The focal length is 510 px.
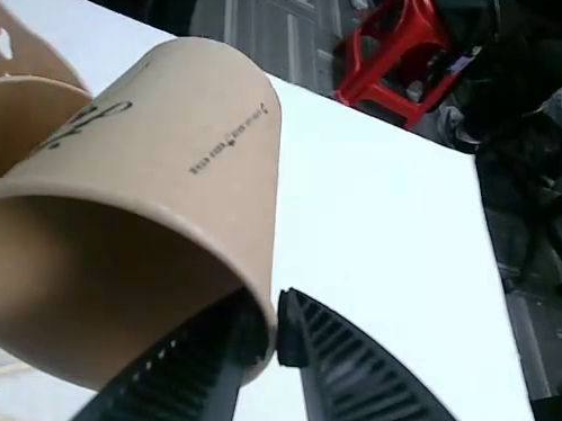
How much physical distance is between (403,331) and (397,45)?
1.389 m

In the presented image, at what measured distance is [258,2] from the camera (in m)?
1.834

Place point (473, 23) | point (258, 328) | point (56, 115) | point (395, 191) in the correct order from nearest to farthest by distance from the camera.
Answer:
point (258, 328)
point (56, 115)
point (395, 191)
point (473, 23)

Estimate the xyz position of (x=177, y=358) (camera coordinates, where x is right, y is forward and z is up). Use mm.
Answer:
(-21, 102, -30)

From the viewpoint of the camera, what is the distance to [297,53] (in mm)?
1797

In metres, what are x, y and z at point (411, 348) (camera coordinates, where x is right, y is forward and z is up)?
(0.122, 0.463, -0.129)

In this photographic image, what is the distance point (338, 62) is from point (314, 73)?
157mm

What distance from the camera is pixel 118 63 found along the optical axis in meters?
0.465

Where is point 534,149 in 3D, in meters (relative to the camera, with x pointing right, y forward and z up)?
(1.066, 2.102, 0.259)

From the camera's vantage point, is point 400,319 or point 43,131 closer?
point 43,131

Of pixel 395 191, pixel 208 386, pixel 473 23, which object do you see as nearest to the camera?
pixel 208 386

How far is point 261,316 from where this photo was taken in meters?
0.119

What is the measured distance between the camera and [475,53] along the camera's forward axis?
5.426 ft

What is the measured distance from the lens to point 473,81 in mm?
1995

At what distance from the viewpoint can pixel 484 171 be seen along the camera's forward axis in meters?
2.080

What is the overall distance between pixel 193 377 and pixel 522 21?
2231mm

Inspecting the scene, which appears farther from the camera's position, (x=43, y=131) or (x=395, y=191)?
(x=395, y=191)

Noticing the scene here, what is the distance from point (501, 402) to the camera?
1.576ft

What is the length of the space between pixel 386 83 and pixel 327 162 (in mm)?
1424

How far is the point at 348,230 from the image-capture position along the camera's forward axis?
50.0 centimetres

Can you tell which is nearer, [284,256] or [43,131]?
[43,131]
